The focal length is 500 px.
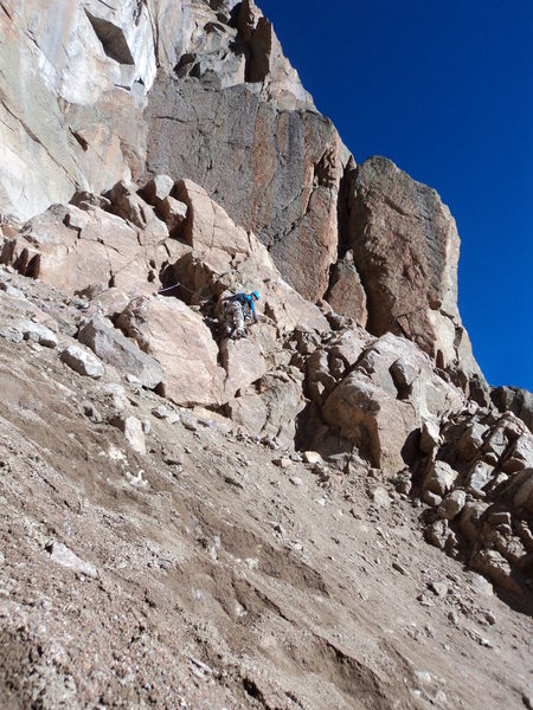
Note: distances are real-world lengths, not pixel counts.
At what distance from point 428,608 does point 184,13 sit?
110 feet

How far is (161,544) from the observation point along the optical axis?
4508mm

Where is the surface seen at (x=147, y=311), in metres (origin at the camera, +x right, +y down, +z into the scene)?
(-2.47, -0.90, 10.30)

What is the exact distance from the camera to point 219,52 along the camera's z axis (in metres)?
29.5

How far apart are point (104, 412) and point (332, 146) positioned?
20.7 metres

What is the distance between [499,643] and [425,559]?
1.70 metres

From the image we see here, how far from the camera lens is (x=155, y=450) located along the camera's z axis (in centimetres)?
638

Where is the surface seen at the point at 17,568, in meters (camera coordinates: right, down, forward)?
(-1.52, 1.30, 3.02)

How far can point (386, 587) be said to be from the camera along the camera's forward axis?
723 centimetres

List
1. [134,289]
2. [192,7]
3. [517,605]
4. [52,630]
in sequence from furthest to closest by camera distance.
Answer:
[192,7], [134,289], [517,605], [52,630]

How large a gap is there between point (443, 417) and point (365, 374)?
2680 millimetres

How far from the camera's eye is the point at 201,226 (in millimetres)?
16531

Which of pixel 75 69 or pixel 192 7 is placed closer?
pixel 75 69

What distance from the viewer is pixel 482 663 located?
6.44m

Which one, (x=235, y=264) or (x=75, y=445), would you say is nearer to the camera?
(x=75, y=445)

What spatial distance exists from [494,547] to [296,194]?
17099 millimetres

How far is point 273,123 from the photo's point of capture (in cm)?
2338

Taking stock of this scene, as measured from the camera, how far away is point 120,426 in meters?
5.95

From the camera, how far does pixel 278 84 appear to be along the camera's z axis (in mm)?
28172

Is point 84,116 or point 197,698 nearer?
point 197,698

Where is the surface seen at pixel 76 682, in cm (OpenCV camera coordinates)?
(-96, 165, 251)

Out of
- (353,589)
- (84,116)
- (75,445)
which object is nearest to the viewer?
(75,445)

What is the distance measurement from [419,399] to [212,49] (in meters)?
27.3
